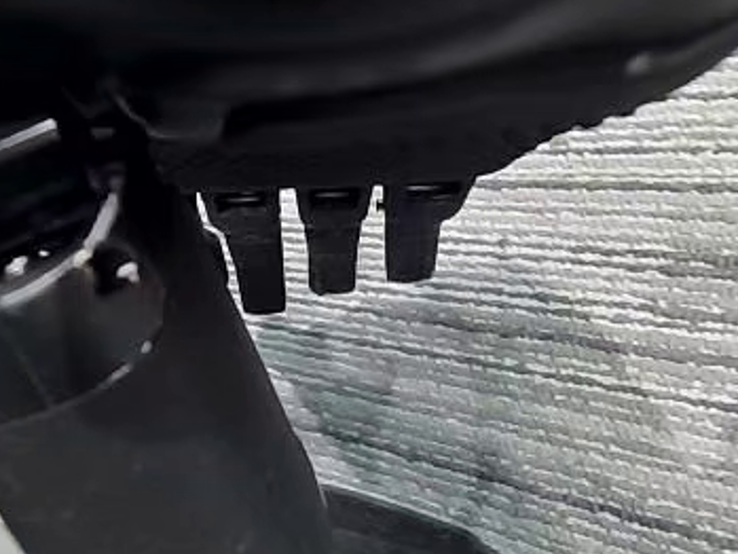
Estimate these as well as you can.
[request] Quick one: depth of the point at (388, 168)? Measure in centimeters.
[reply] ~7.8 centimeters
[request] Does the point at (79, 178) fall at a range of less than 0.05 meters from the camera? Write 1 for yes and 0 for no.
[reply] 0
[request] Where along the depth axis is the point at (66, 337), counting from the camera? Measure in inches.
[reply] ~2.3 inches
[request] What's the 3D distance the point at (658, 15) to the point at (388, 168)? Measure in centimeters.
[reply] ~3.0 centimeters
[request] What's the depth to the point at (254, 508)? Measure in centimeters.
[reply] ~7.9 centimeters
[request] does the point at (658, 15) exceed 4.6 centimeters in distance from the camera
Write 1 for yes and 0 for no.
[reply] 1
